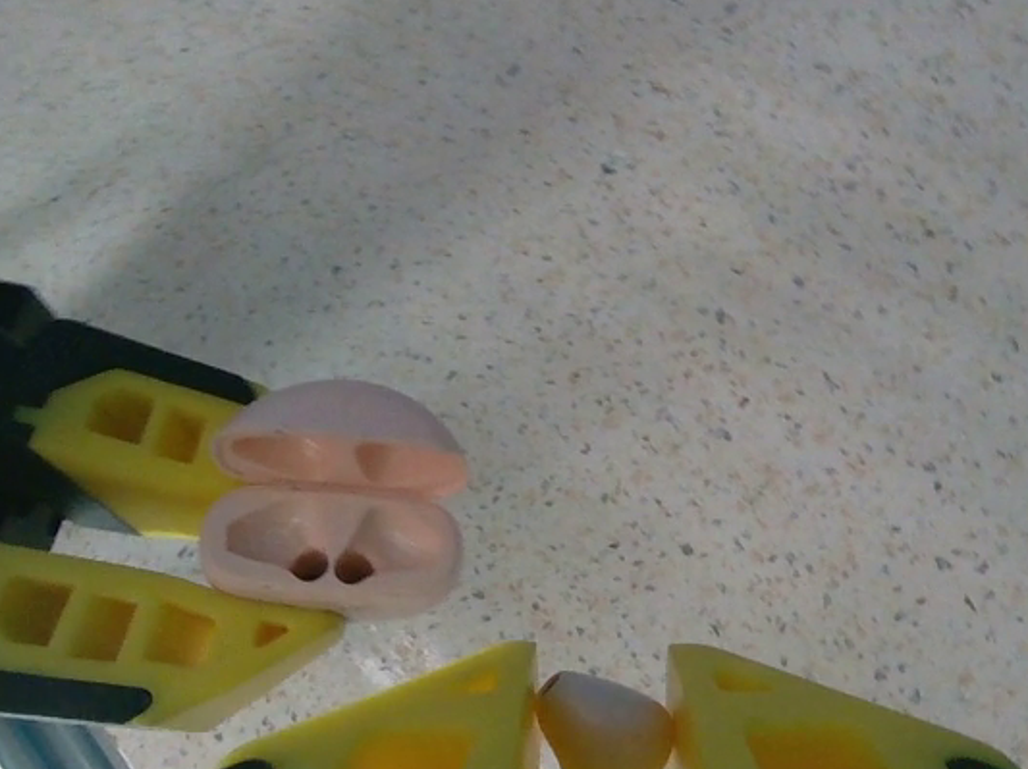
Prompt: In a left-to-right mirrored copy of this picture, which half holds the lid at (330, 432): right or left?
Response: Right.

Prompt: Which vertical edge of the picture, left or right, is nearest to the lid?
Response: Left.

